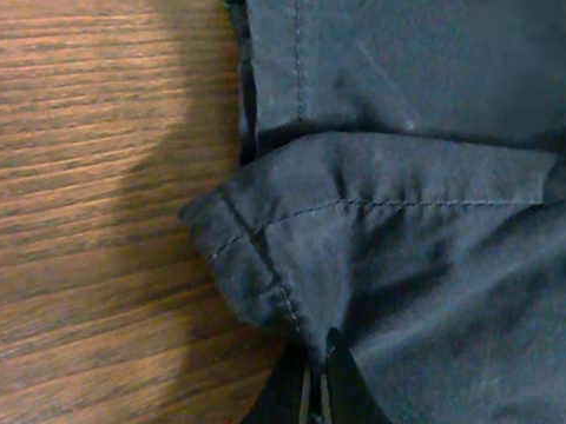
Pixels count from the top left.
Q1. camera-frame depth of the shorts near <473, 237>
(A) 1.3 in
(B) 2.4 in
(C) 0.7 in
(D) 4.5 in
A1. (D) 4.5 in

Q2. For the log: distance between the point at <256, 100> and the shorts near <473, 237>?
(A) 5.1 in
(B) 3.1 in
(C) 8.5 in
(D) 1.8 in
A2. (B) 3.1 in

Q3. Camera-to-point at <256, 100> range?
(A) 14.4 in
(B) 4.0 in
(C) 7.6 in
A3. (B) 4.0 in

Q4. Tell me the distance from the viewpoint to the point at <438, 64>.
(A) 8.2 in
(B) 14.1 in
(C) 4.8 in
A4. (C) 4.8 in

